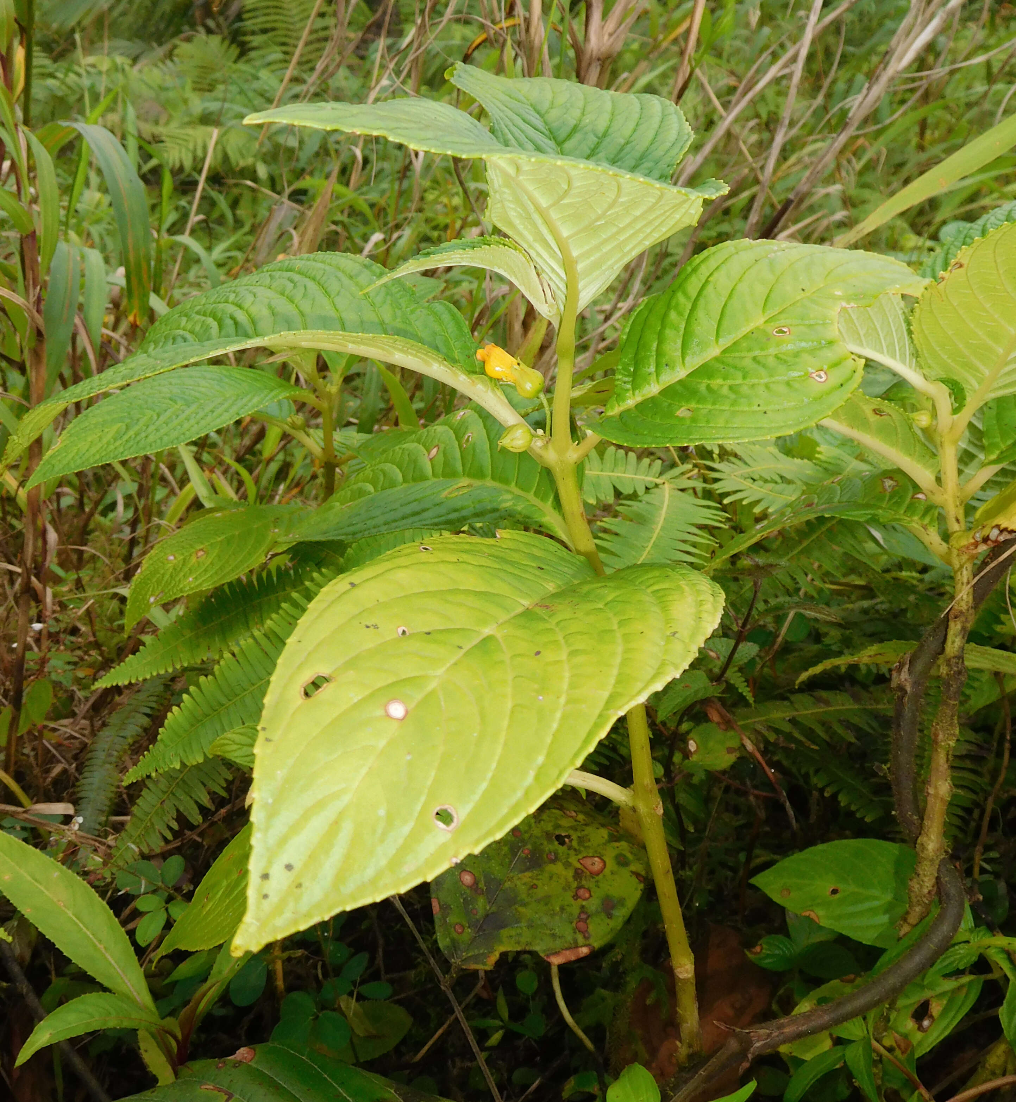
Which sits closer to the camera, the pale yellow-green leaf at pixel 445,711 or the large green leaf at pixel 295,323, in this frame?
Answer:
pale yellow-green leaf
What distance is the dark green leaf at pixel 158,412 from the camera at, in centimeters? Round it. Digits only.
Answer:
47
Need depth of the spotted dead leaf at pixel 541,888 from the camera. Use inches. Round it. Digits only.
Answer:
20
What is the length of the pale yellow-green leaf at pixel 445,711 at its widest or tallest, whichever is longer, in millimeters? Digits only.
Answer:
165
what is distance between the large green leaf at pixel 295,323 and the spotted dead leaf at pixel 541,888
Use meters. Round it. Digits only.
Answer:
0.25
